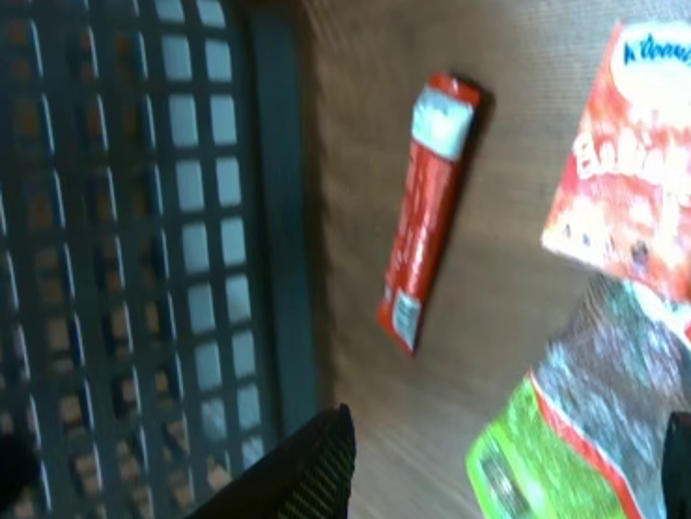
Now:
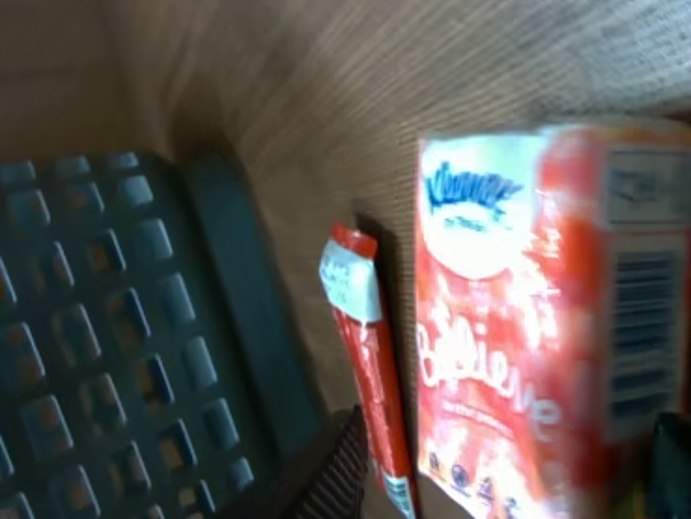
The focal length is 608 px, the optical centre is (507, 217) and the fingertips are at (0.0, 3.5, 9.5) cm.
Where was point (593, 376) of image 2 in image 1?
out of view
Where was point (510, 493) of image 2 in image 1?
[639, 243]
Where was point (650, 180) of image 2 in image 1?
out of view
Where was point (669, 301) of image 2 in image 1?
out of view
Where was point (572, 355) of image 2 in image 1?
out of view
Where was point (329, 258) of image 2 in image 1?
[427, 100]
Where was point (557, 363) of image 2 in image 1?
out of view
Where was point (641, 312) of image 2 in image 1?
out of view
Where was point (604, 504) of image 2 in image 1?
out of view
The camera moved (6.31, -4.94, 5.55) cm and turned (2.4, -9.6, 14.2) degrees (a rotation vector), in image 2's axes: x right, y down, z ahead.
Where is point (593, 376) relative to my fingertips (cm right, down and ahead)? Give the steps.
Match in image 1: out of view, so can't triangulate
Depth ≈ 8.6 cm
Right of the camera = (x - centre x) * depth / focal length = (593 - 507) * 8.6 / 608 = 1.2 cm
Down from the camera = (y - centre y) * depth / focal length = (376 - 217) * 8.6 / 608 = 2.2 cm
Offset = (right, down, depth) - fingertips = (1.2, 2.2, 8.6) - (0.0, 3.5, 9.5) = (1.2, -1.3, -0.9) cm
Would the fingertips close on that exact spot? maybe
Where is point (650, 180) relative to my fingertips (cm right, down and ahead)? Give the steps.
Match in image 1: out of view, so can't triangulate
Depth ≈ 8.6 cm
Right of the camera = (x - centre x) * depth / focal length = (650 - 507) * 8.6 / 608 = 2.0 cm
Down from the camera = (y - centre y) * depth / focal length = (180 - 217) * 8.6 / 608 = -0.5 cm
Offset = (right, down, depth) - fingertips = (2.0, -0.5, 8.6) - (0.0, 3.5, 9.5) = (2.0, -4.0, -0.9) cm
Would the fingertips close on that exact spot? no
